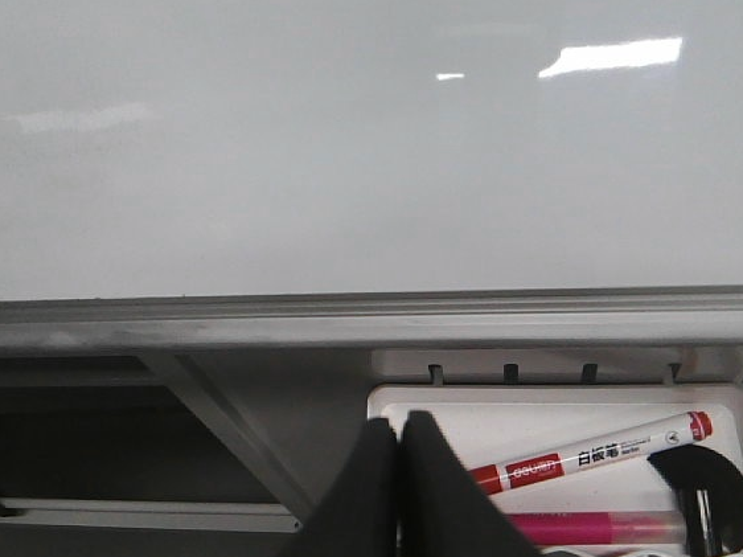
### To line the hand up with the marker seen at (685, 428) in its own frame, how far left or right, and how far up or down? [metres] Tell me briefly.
Move the gripper 0.148m right and 0.114m down.

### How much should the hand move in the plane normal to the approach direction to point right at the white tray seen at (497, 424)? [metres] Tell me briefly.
Go 0.055m right and 0.123m down.

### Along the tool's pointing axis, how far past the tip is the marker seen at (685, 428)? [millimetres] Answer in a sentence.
The along-axis distance from the fingertips to the marker seen at (685, 428) works out to 188mm.

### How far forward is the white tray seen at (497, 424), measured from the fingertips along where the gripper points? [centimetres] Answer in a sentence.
The approach-axis offset between the TCP and the white tray seen at (497, 424) is 20.6cm.

